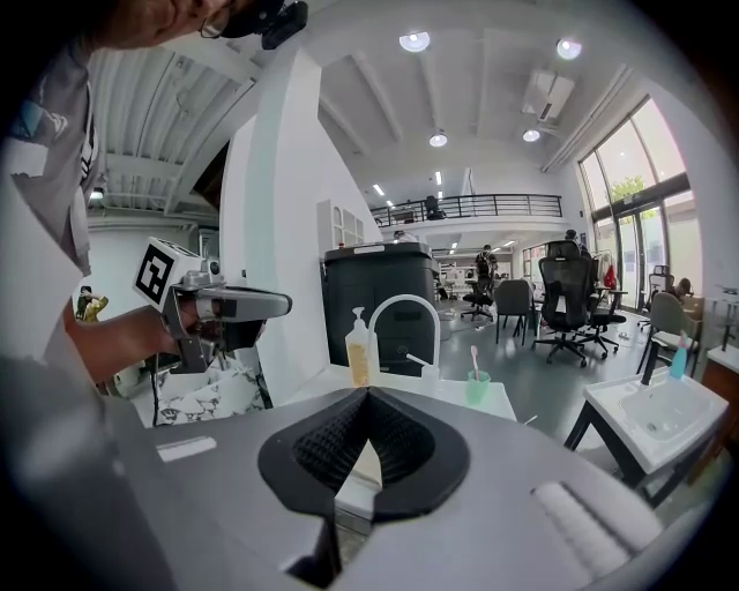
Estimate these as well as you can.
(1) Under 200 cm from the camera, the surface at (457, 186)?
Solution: No
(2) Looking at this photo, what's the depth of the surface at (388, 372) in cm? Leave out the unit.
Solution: 82
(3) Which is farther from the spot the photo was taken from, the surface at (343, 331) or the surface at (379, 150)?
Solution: surface at (379, 150)
